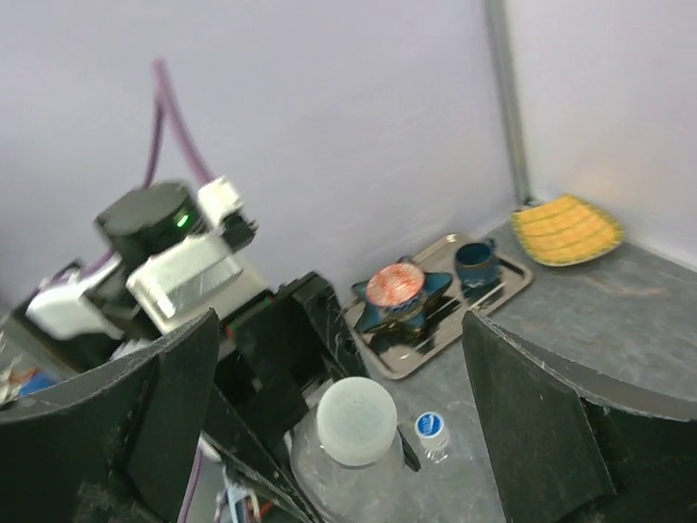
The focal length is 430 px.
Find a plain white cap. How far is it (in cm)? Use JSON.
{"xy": [356, 411], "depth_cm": 16.7}
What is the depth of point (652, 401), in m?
0.073
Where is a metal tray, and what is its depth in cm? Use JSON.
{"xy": [398, 354], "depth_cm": 78.8}
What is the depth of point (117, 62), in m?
0.614
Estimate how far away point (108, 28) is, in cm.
59.3
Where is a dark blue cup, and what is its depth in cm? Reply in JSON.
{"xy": [475, 258], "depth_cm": 84.6}
